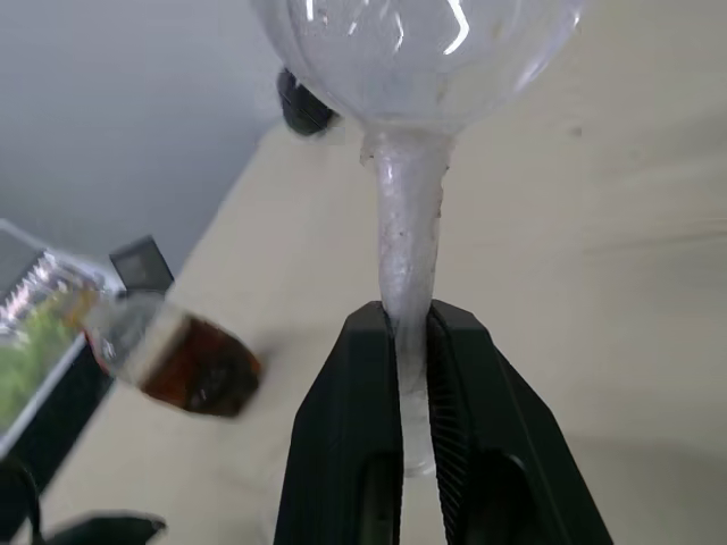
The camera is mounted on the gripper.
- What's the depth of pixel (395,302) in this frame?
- ~3.4 inches
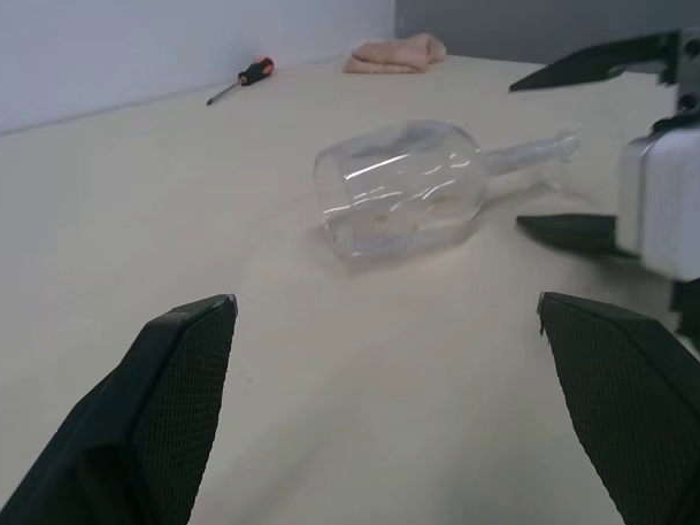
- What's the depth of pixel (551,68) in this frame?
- ~8.8 inches
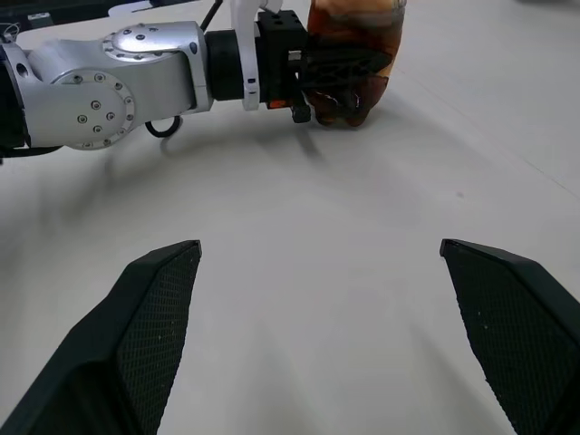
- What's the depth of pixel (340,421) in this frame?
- ~6.2 inches
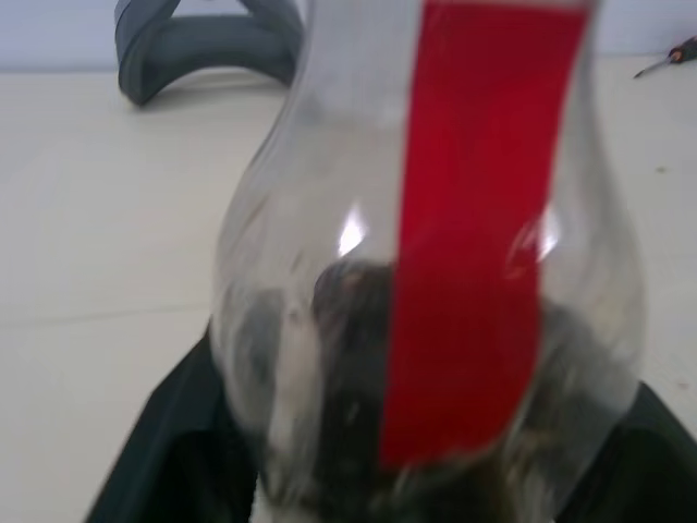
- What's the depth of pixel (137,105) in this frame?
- ~14.0 inches
